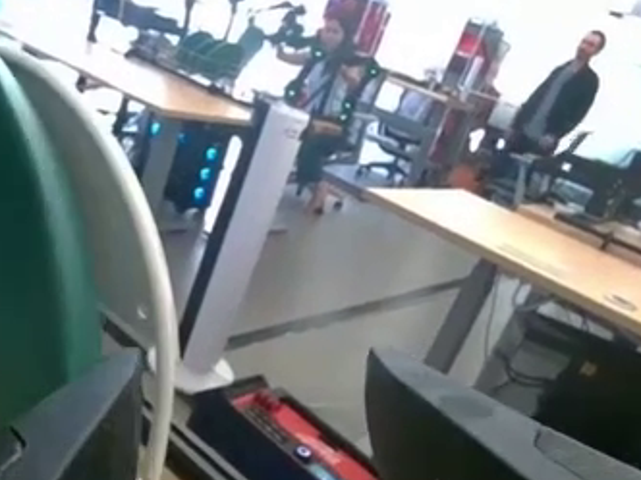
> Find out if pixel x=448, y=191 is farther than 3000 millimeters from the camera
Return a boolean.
False
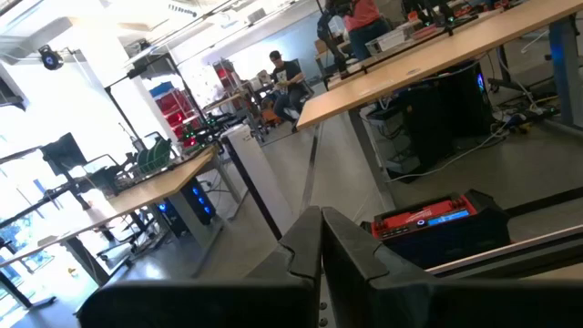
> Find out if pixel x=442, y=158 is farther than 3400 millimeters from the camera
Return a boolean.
False
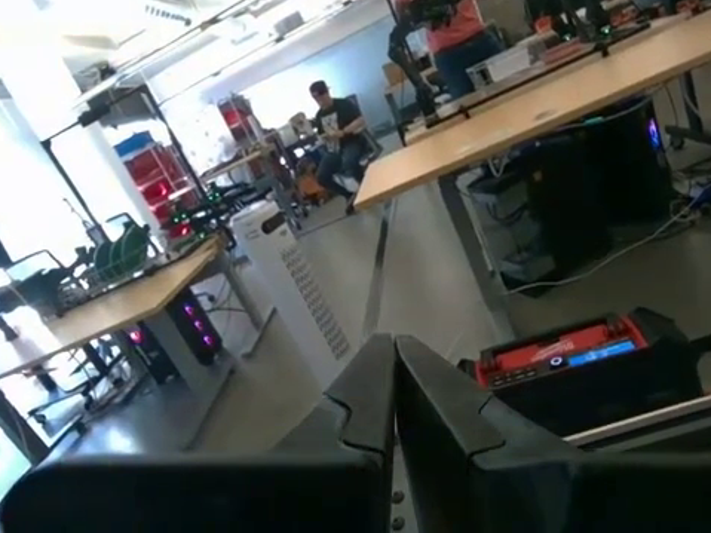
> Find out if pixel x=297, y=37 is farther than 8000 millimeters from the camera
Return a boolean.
False
